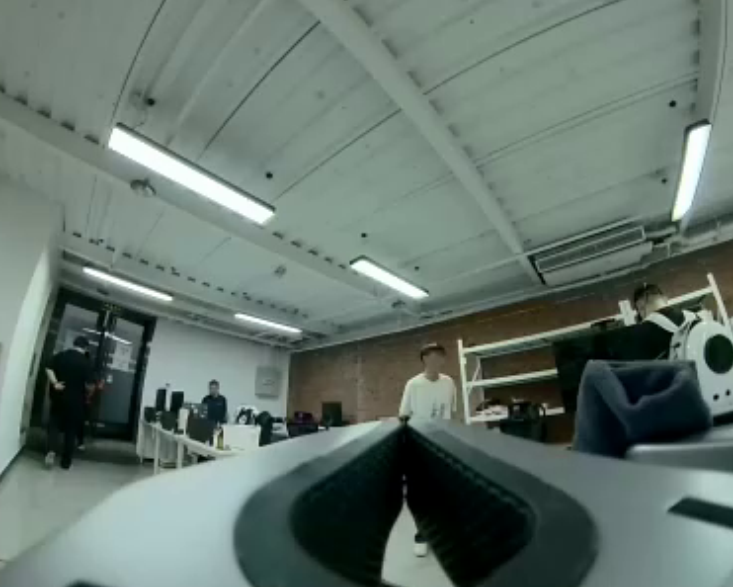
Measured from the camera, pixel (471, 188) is 2.07 m away.
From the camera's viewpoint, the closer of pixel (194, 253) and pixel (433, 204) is pixel (433, 204).
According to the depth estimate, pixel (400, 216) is 2.77 m from the camera.
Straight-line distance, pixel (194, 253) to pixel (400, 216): 2.59 m.
